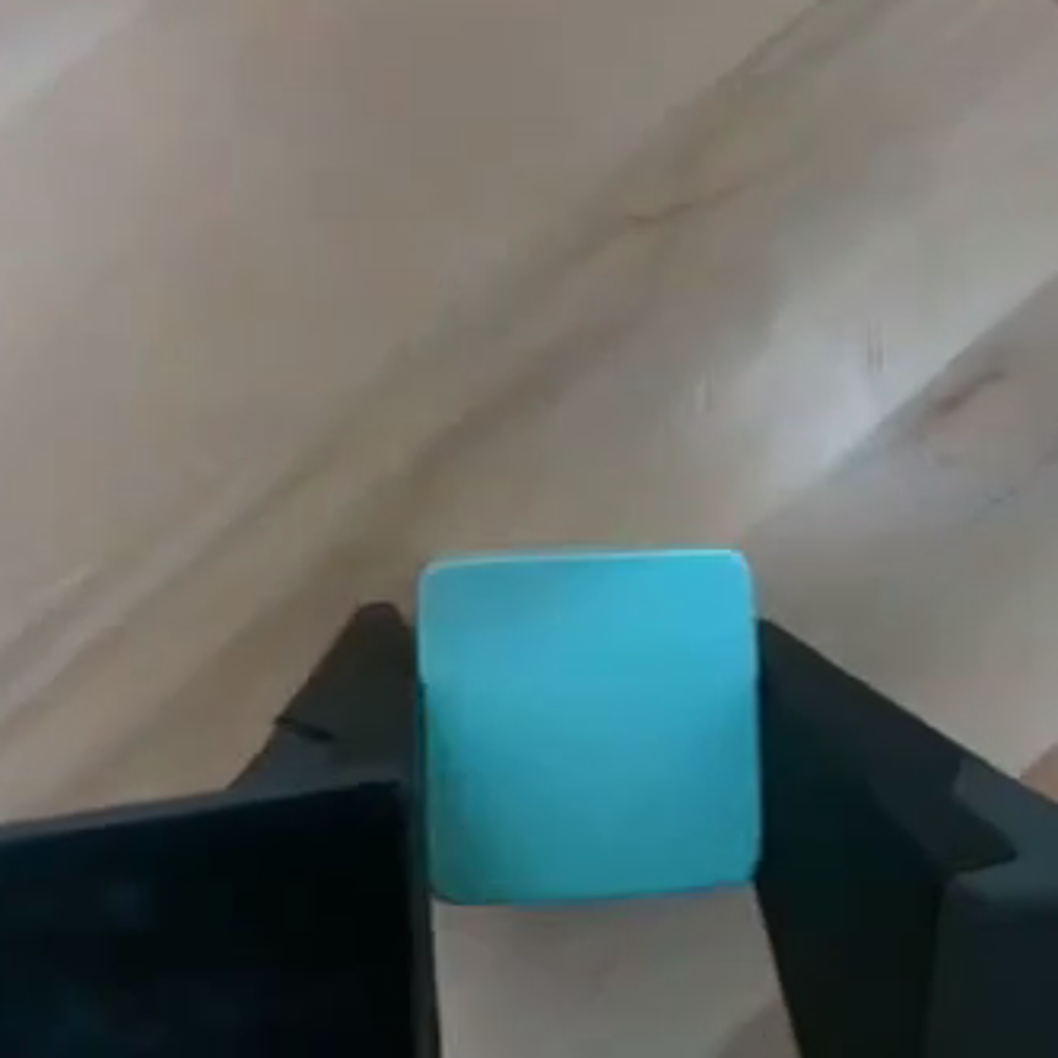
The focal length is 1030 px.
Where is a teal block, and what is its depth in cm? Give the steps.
Pixel: (586, 646)
Edges: (583, 554), (599, 897)
Size in the image = √((599 − 583)² + (897 − 554)²) = 343 px
Actual size ≈ 3.0 cm
Depth = focal length × actual size ÷ size in the image = 1030 × 3.0 ÷ 343 = 9.0 cm
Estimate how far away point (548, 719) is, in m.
0.09
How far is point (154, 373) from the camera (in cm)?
11.7
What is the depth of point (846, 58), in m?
0.12
